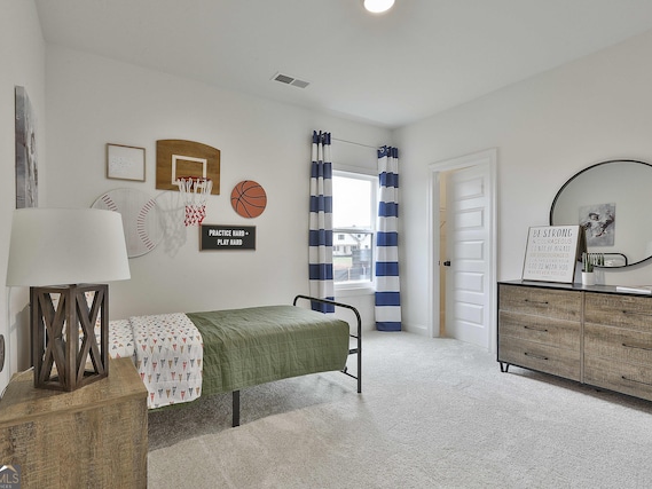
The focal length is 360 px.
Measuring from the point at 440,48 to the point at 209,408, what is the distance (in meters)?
3.33

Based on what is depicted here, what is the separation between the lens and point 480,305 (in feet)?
13.8

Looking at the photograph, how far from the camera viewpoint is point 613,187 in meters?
3.09

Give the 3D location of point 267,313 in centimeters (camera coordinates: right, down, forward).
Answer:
(-51, 60, 312)

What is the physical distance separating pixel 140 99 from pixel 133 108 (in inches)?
4.4

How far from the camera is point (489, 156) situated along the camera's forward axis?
395cm

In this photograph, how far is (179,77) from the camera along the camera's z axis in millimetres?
3428

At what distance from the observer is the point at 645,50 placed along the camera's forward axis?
2903 mm

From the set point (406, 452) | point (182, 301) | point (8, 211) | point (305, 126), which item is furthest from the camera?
point (305, 126)

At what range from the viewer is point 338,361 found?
274cm

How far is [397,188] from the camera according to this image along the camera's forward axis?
15.9 ft

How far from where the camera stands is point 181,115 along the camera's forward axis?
3.45 metres

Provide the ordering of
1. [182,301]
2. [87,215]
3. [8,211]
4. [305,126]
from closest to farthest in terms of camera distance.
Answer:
[87,215] → [8,211] → [182,301] → [305,126]

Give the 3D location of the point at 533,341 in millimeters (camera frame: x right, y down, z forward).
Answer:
(1748, 823, 3124)

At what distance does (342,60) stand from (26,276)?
9.54 feet

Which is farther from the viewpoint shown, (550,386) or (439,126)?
(439,126)

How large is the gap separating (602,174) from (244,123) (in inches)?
132

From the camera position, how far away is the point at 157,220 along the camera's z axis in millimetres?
3298

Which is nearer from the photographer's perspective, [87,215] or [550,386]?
[87,215]

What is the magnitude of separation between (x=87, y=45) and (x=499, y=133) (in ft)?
12.8

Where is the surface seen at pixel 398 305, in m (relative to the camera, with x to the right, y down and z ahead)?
(0.94, 0.79, 4.77)

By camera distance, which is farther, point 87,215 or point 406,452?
point 406,452

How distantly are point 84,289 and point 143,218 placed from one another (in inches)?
82.5
